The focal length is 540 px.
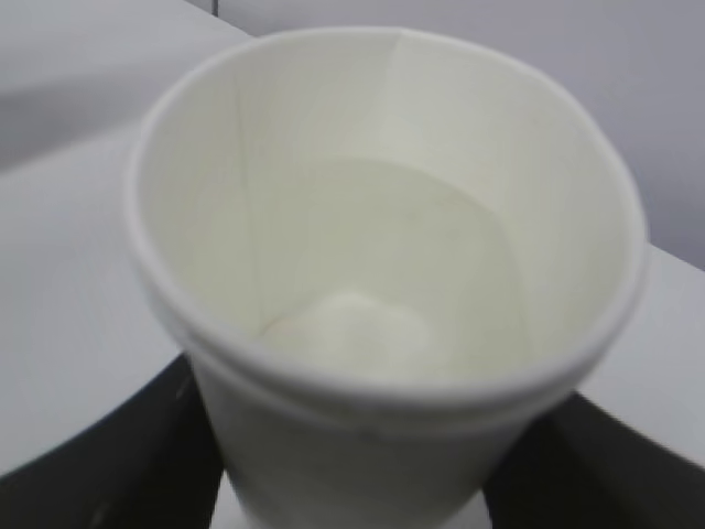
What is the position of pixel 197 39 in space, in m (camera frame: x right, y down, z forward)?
(-0.114, -0.148, 0.393)

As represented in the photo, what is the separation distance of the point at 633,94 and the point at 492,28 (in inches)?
3.62

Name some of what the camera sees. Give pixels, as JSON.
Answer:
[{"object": "cup", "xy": [376, 276]}]

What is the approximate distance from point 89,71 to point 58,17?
9.0 centimetres

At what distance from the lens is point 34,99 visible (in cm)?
30.6

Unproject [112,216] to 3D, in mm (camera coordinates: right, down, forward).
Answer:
(-108, -12, 242)

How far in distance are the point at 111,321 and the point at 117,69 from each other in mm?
209

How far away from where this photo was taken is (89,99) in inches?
12.35

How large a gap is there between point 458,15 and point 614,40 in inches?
3.77

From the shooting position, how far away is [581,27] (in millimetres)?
305

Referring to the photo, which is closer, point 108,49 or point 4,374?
point 4,374

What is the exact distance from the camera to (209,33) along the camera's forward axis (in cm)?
40.2

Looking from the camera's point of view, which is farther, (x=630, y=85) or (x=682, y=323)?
(x=630, y=85)

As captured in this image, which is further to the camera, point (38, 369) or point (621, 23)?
point (621, 23)

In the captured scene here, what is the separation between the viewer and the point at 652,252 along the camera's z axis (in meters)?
0.273

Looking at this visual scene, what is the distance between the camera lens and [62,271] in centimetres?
21.4

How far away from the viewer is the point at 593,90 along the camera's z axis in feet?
1.035

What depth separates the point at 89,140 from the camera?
11.14 inches
